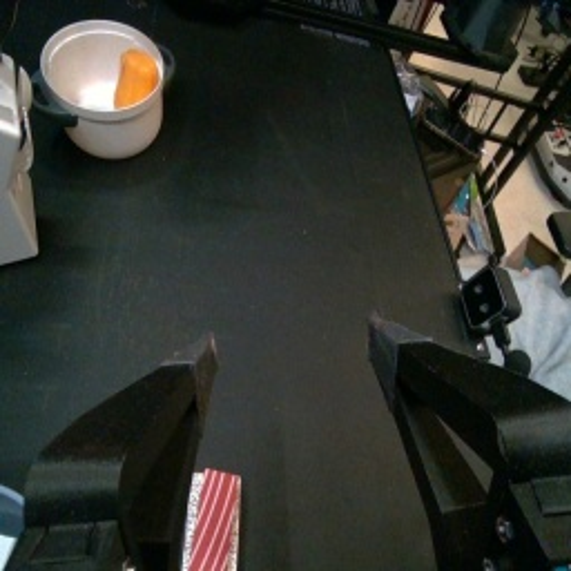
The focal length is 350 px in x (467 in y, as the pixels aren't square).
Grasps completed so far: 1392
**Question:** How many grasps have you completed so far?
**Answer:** I have completed 1392 grasps so far.

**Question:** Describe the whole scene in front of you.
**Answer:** You are looking down at a black tabletop, with your two dark gripper fingers open at the bottom of the view. A white pot with an orange item inside stands at the far left near a white object, and a red-and-white striped item lies close to your left finger. Past the table's right edge there is a cluttered area with black bars, a small camera-like device and assorted items.

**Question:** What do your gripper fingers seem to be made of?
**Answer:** They seem to be made of black plastic.

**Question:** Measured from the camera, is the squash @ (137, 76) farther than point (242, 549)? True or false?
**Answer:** True

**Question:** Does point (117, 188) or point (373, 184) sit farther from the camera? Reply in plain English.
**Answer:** Point (373, 184) lies farther out.

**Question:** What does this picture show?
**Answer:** It shows your open black gripper over a dark table, with a white pot holding something orange and a cluttered room off to the right.

